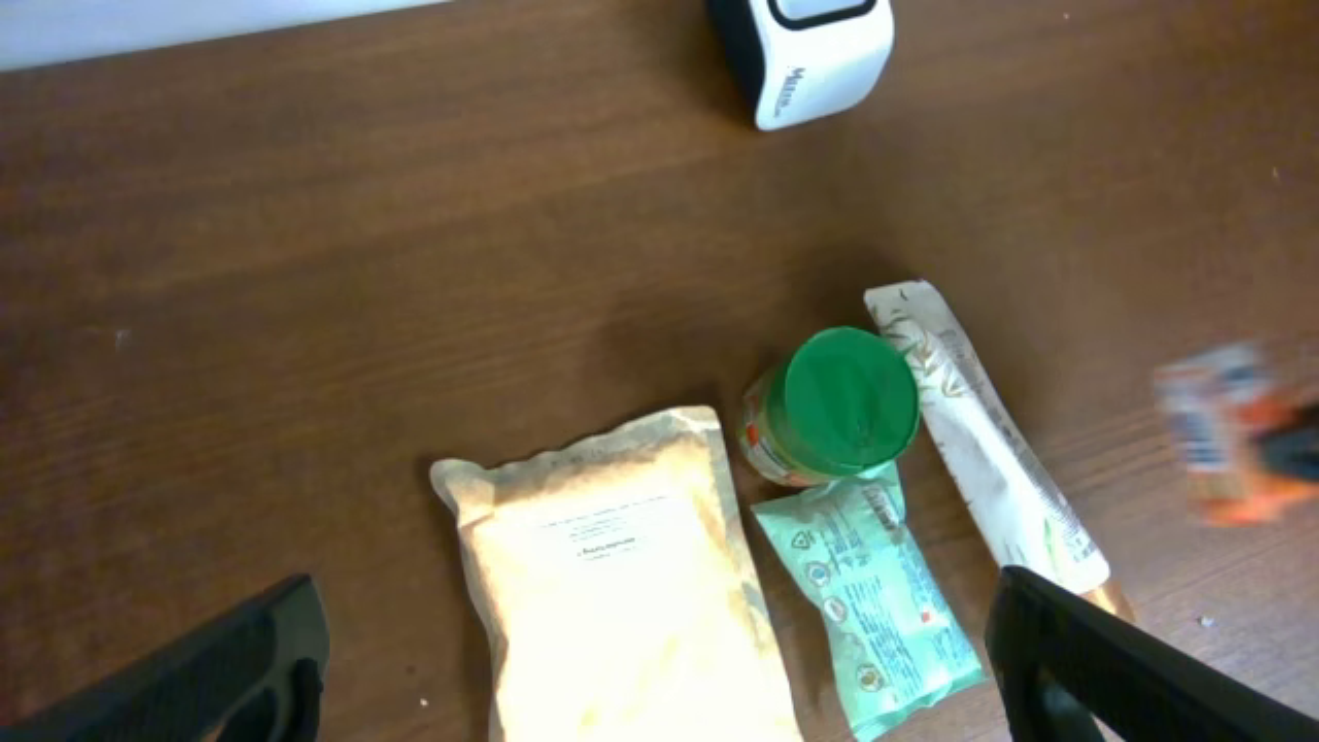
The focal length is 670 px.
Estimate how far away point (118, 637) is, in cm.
30.3
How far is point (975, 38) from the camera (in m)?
0.484
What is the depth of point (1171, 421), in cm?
42.3
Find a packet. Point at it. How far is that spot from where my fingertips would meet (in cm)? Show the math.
Where the fingertips would meet: at (654, 609), depth ≈ 9.5 cm
Packet: at (606, 557), depth ≈ 32.5 cm
Forward = object depth − fingertip depth = 32.5 − 9.5 = 23.0 cm
Right of the fingertips ≈ -2.5 cm
Down from the fingertips ≈ 5.6 cm
Total distance = √(forward² + right² + down²) = √(23.0² + (-2.5)² + 5.6²) = 23.8 cm
